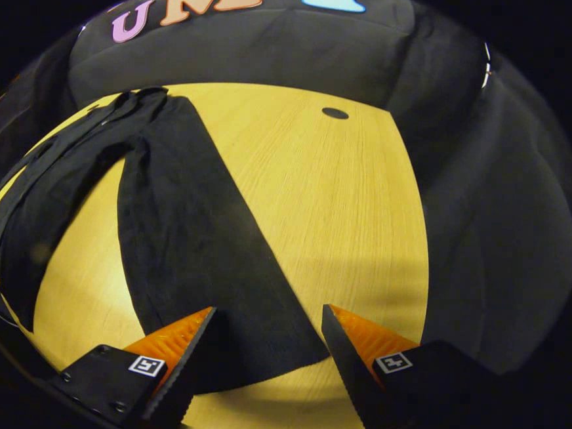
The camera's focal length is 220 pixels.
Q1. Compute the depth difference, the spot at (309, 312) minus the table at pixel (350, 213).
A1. Approx. -0.074 meters.

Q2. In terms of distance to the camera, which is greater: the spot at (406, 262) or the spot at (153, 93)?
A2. The spot at (153, 93).

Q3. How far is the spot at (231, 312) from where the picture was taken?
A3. Approx. 0.163 meters.

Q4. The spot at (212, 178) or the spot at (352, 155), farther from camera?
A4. The spot at (352, 155).

